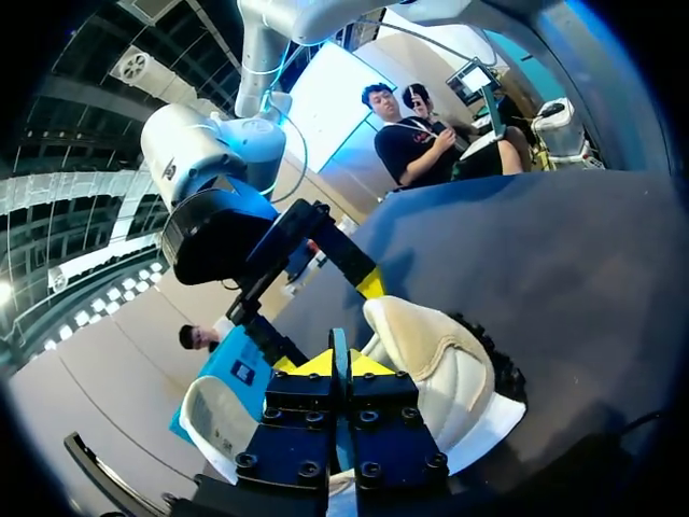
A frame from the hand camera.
Input: Tell which is farther away: the point at (x=369, y=330) or the point at (x=160, y=292).
Output: The point at (x=160, y=292)
Input: In terms of distance from the camera, does the point at (x=272, y=223) exceed the point at (x=432, y=79)?
Output: No
Input: Guess how far the point at (x=179, y=162) is from the lens.
Output: 6.2 inches
